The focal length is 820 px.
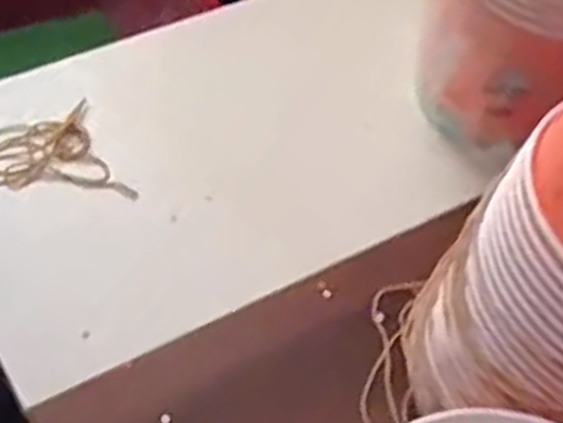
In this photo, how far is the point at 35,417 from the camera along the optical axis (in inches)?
18.79

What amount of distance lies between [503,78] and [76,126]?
316 millimetres

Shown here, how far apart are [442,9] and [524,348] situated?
11.77 inches

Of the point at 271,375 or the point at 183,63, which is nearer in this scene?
the point at 271,375

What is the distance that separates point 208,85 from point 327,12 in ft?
0.479

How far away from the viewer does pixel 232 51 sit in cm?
75.2

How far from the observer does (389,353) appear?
0.562m

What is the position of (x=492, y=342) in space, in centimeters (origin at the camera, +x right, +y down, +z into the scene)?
(10.6, 6.7, 45.6)

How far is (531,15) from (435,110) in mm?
119

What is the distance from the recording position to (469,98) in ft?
2.140

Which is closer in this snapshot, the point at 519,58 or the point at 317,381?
the point at 317,381

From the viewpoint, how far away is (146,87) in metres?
0.720

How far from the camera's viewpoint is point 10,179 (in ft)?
1.934

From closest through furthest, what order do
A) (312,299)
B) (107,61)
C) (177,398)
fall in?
1. (177,398)
2. (312,299)
3. (107,61)

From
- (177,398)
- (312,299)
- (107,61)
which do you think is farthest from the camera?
(107,61)

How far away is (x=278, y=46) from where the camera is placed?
2.545ft

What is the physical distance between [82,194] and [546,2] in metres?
0.341

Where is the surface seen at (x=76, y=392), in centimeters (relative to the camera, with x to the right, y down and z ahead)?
(-12.8, 11.3, 49.8)

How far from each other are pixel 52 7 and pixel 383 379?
79.8 cm

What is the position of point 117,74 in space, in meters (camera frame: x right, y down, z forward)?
(-0.143, -0.120, 0.700)

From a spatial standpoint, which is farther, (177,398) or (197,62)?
(197,62)

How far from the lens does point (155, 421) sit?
497 mm

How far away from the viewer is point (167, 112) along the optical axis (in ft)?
2.411
